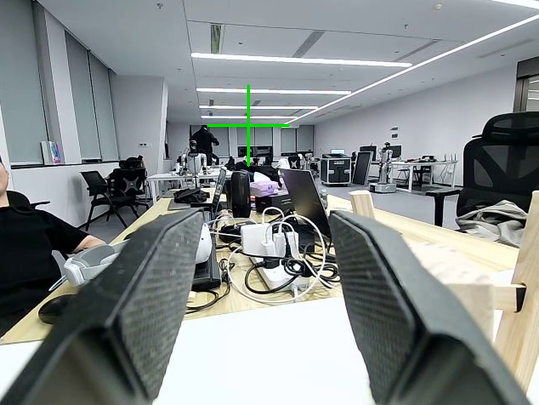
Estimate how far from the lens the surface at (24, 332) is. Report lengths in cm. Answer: 40.6 cm
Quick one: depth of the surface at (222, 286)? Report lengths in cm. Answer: 55.3 cm
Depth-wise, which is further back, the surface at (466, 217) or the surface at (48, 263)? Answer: The surface at (466, 217)
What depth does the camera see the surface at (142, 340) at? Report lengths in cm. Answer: 5.9 cm
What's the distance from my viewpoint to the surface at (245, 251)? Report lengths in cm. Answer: 63.4 cm
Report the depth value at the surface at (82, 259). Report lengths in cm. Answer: 52.3 cm
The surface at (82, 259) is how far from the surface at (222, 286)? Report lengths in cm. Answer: 29.0 cm
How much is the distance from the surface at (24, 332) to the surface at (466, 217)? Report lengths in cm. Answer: 195.3 cm
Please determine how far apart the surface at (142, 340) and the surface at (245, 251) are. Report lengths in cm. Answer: 58.3 cm
